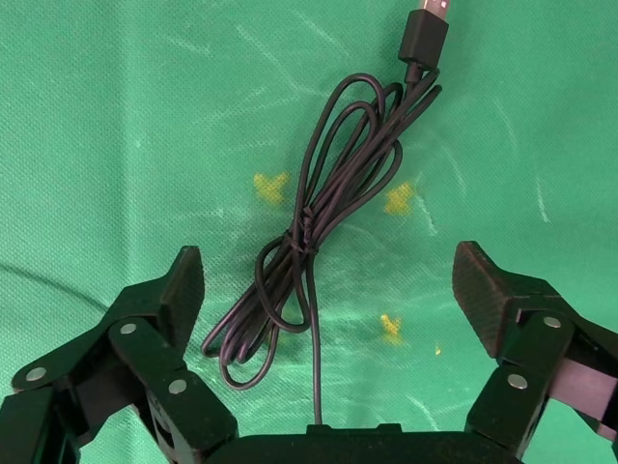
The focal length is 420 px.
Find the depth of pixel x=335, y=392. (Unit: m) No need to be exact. 0.19m.
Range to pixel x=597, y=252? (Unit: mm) 205mm.
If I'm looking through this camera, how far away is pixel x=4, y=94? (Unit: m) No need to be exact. 0.15m.
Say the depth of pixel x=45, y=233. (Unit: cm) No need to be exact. 16cm.
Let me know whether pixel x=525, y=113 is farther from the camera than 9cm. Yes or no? Yes.
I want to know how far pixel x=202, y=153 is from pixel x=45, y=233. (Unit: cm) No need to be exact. 7cm.
